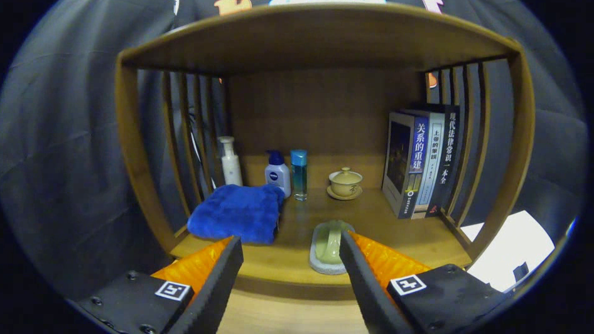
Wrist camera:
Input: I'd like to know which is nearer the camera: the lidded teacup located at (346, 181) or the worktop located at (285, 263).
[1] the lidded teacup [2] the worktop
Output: 2
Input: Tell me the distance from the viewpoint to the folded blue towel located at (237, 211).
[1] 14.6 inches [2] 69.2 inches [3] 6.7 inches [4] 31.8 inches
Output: 1
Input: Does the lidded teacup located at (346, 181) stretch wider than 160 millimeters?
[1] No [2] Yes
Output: 1
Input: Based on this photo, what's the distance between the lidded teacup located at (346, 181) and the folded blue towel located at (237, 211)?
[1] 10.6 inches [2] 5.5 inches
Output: 1
